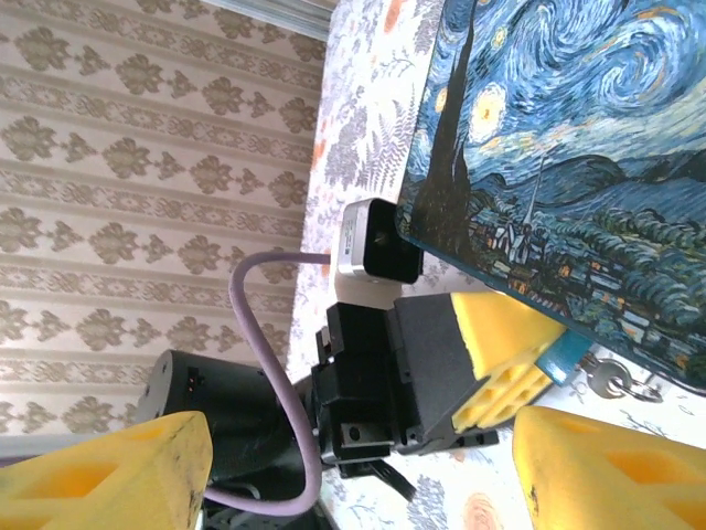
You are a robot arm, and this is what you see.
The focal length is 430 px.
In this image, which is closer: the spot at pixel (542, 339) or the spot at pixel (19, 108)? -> The spot at pixel (542, 339) is the nearer one.
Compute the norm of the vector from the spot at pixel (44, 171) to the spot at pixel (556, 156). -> The distance is about 77.6cm.
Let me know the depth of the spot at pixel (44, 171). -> The spot at pixel (44, 171) sits about 66.7cm away.
